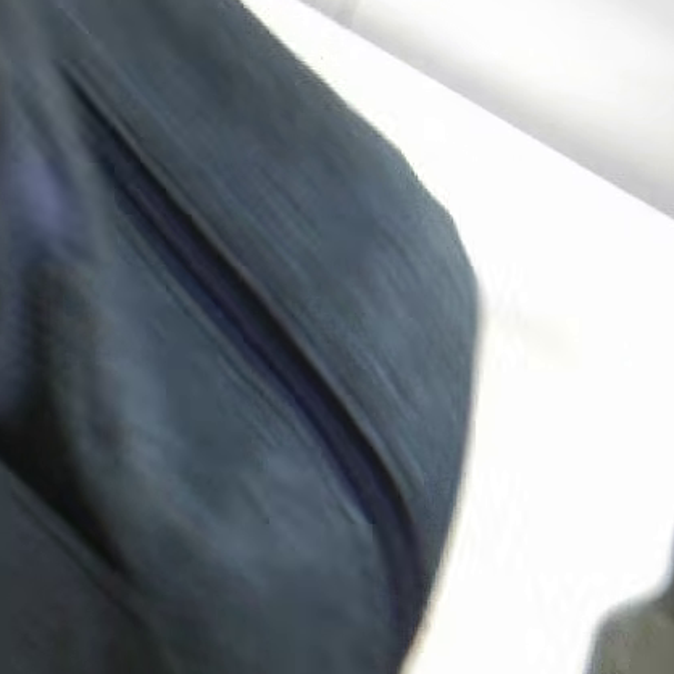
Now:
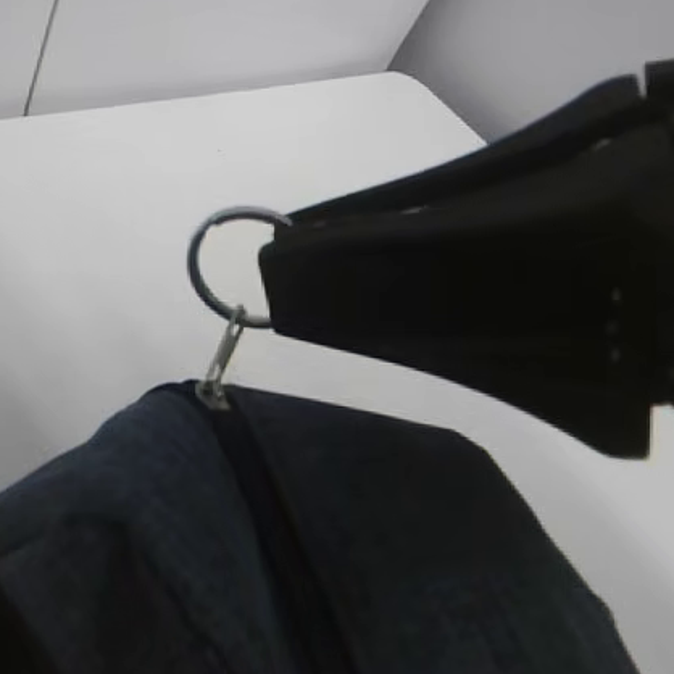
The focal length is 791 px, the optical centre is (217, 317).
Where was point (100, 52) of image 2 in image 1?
out of view
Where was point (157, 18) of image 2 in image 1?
out of view
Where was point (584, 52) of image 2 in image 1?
out of view
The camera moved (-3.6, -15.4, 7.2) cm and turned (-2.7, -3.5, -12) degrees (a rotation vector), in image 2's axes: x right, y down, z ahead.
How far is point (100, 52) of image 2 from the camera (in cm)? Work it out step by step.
Match in image 1: out of view, so can't triangulate
Estimated depth ≈ 48.4 cm
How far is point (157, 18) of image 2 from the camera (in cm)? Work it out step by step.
Match in image 1: out of view, so can't triangulate
Estimated depth ≈ 49.5 cm
